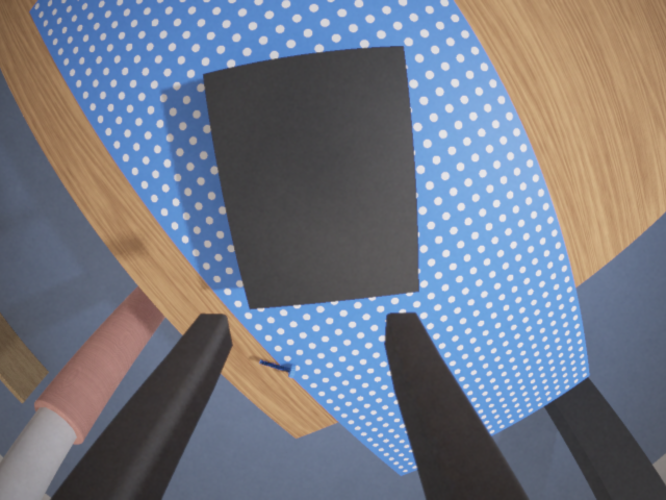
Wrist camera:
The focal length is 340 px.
The box at [318, 175] and the bolt at [280, 367]: which one is nearer to the camera? Answer in JSON.
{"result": "box"}

The spot at pixel [26, 264] and the spot at pixel [398, 373]: which one is nearer to the camera? Answer in JSON.
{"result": "spot at pixel [398, 373]"}

The spot at pixel [112, 108] and the spot at pixel [317, 443]: which one is nearer to the camera? Answer in JSON.
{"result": "spot at pixel [112, 108]"}

The spot at pixel [523, 120] and the spot at pixel [359, 93]: which one is nearer to the camera? Answer in JSON.
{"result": "spot at pixel [359, 93]"}

